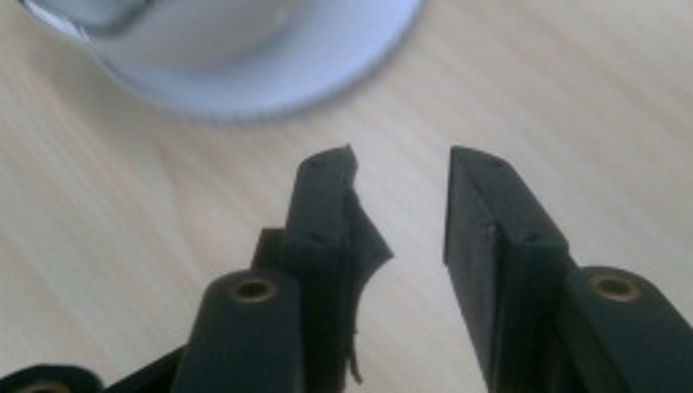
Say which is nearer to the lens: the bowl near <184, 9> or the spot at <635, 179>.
bowl near <184, 9>
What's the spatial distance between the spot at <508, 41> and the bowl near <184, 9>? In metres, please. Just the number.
0.142
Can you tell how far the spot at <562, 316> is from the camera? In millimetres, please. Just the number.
71
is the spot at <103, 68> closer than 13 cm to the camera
No
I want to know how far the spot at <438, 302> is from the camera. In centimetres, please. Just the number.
23.3
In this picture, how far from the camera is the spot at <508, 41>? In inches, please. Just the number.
10.0
